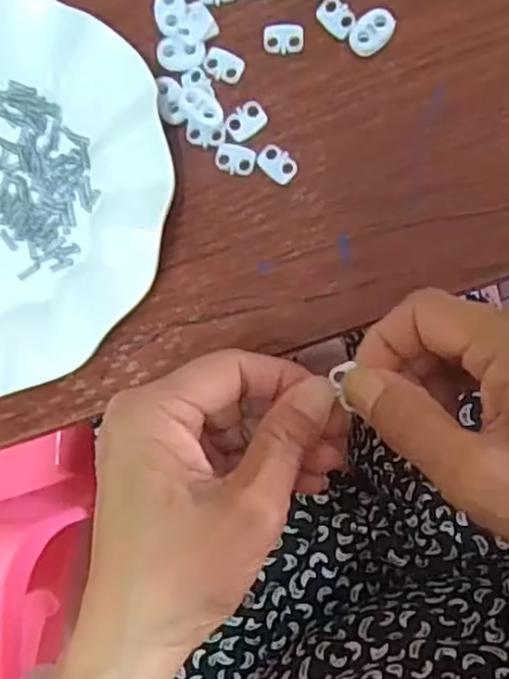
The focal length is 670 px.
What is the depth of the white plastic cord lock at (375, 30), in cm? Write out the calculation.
Edge pixels: (350, 49), (392, 14)
Real size: about 2.5 cm
Size in pixels = sqrt((392 - 350)^2 + (49 - 14)^2) = 55 px
Distance from the camera = focal length * real size / size in pixels = 670 * 2.5 / 55 = 30.5 cm
